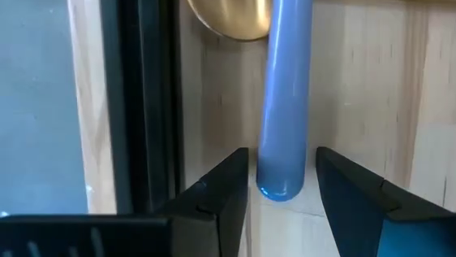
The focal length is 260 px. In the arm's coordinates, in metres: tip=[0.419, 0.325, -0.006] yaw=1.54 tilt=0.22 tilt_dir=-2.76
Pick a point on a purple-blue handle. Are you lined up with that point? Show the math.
Purple-blue handle: pixel (284, 97)
Where the gripper would land: (285, 160)
Gap right in the image: about -0.001 m
Gap up in the image: about 0.028 m
Image right, in the arm's axes = (cos(yaw), sin(yaw)) = (cos(1.54), sin(1.54)) = (0.031, 1.000)
Image up, in the arm's axes = (-sin(yaw), cos(yaw)) = (-1.000, 0.031)
Move = gap right * image right + gap up * image up = -0.001 * (0.031, 1.000) + 0.028 * (-1.000, 0.031) = (-0.028, 0.000) m
Target = tip + move = (0.419, 0.325) + (-0.028, 0.000) = (0.391, 0.325) m
Distance to move = sqrt((-0.028)^2 + 0.000^2) = 0.028 m
Lined up (within 0.02 m)? 0.028 >= 0.02, so no
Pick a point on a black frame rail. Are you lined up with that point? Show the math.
Black frame rail: pixel (147, 88)
Where the gripper would land: (285, 160)
Gap right in the image: about -0.049 m
Gap up in the image: about 0.031 m
Image right, in the arm's axes = (cos(yaw), sin(yaw)) = (cos(1.54), sin(1.54)) = (0.031, 1.000)
Image up, in the arm's axes = (-sin(yaw), cos(yaw)) = (-1.000, 0.031)
Move = gap right * image right + gap up * image up = -0.049 * (0.031, 1.000) + 0.031 * (-1.000, 0.031) = (-0.033, -0.048) m
Target = tip + move = (0.419, 0.325) + (-0.033, -0.048) = (0.386, 0.277) m
Distance to move = sqrt((-0.033)^2 + (-0.048)^2) = 0.058 m
Lined up (within 0.02 m)? 0.058 >= 0.02, so no
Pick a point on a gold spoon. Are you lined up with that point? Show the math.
Gold spoon: pixel (228, 2)
Where the gripper would land: (285, 160)
Gap right in the image: about -0.020 m
Gap up in the image: about 0.059 m
Image right, in the arm's axes = (cos(yaw), sin(yaw)) = (cos(1.54), sin(1.54)) = (0.031, 1.000)
Image up, in the arm's axes = (-sin(yaw), cos(yaw)) = (-1.000, 0.031)
Move = gap right * image right + gap up * image up = -0.020 * (0.031, 1.000) + 0.059 * (-1.000, 0.031) = (-0.060, -0.018) m
Target = tip + move = (0.419, 0.325) + (-0.060, -0.018) = (0.359, 0.307) m
Distance to move = sqrt((-0.060)^2 + (-0.018)^2) = 0.063 m
Lined up (within 0.02 m)? 0.063 >= 0.02, so no
